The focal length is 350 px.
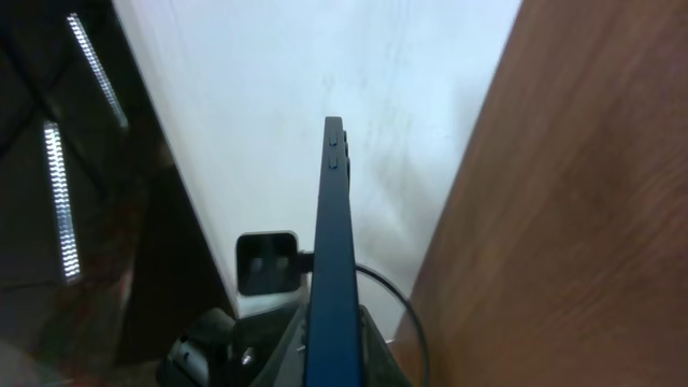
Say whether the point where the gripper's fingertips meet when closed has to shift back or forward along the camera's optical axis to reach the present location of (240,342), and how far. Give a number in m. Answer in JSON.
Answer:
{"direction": "forward", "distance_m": 0.105}

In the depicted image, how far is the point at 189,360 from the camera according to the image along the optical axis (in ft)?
0.879

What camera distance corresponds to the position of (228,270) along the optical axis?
0.598 m

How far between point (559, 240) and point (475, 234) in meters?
0.156

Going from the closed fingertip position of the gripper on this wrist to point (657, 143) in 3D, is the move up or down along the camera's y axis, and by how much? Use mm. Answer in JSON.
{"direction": "up", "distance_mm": 69}

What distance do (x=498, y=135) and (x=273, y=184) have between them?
29.4 centimetres

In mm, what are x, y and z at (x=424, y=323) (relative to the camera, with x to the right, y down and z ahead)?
(176, 276, 735)

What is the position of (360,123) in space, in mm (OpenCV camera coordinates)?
(24, -85, 432)

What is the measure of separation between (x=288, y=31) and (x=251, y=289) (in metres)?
0.244

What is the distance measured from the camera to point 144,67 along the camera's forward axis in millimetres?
334

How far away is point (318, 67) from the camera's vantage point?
0.369 m

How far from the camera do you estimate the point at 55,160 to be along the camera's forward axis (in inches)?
36.67

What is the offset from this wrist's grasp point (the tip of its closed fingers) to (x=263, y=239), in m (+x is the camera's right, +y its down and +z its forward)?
(-0.054, -0.002, 0.149)

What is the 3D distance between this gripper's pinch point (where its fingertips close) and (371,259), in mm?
577

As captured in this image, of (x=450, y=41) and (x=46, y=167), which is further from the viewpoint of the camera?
(x=46, y=167)

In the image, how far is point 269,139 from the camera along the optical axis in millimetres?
423

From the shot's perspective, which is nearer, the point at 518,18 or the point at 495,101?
the point at 518,18

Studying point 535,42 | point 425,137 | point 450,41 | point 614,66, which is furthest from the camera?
point 425,137

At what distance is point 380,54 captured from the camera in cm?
37.2

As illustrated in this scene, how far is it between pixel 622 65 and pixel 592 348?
24.6 centimetres

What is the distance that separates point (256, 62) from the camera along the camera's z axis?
0.353 m

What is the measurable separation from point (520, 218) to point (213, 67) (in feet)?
1.220

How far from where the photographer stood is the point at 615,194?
0.916 feet

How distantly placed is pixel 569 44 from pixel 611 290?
0.217 m

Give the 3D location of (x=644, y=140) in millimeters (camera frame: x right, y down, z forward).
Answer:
(223, -38, 253)

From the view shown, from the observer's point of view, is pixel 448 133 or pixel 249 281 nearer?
pixel 249 281

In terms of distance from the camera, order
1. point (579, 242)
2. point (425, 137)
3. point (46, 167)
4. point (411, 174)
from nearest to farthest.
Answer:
point (579, 242) → point (425, 137) → point (411, 174) → point (46, 167)
